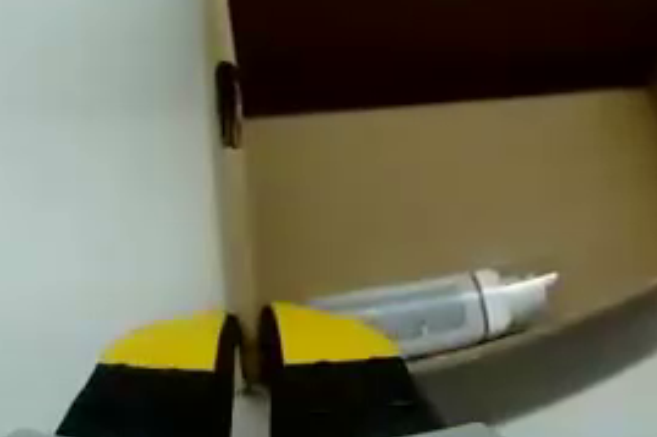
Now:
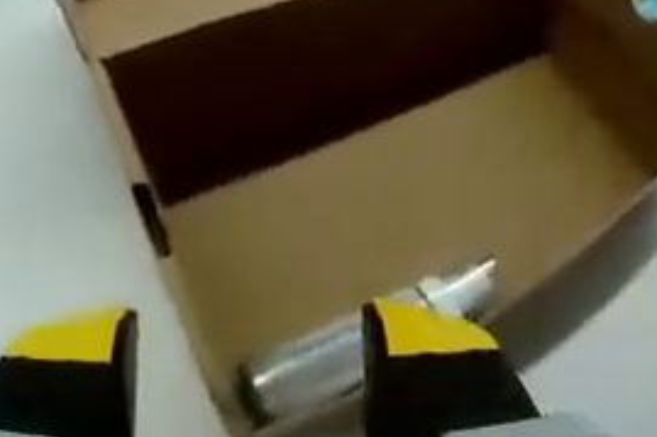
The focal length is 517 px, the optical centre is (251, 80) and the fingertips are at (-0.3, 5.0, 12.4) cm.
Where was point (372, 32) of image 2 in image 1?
[495, 1]
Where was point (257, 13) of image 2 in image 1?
out of view
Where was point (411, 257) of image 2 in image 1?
[474, 243]
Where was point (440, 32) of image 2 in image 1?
[557, 27]
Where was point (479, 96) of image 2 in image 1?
[577, 108]
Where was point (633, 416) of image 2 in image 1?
out of view
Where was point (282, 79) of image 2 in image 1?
[395, 17]
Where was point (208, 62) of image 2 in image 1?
out of view
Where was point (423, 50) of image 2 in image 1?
[536, 39]
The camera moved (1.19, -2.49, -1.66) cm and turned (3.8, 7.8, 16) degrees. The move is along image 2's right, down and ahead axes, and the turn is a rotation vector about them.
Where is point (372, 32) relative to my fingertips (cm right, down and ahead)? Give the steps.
Match in image 1: (495, 1)
Lens distortion: too large to triangulate
Depth by eye ≈ 26.0 cm
Right of the camera = (x − centre x) × depth / focal length = (372 − 251) × 26.0 / 517 = 6.1 cm
Down from the camera = (y − centre y) × depth / focal length = (32 − 80) × 26.0 / 517 = -2.4 cm
Offset = (right, down, depth) − fingertips = (6.1, -2.4, 26.0) − (-0.3, 5.0, 12.4) = (6.4, -7.4, 13.6) cm
Between the fingers? no
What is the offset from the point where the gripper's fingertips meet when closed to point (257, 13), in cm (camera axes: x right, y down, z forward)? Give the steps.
Match in image 1: out of view, so can't triangulate
Depth by eye ≈ 22.2 cm
Right of the camera = (x − centre x) × depth / focal length = (257 − 251) × 22.2 / 517 = 0.3 cm
Down from the camera = (y − centre y) × depth / focal length = (13 − 80) × 22.2 / 517 = -2.9 cm
Offset = (right, down, depth) − fingertips = (0.3, -2.9, 22.2) − (-0.3, 5.0, 12.4) = (0.6, -7.9, 9.8) cm
Between the fingers? no
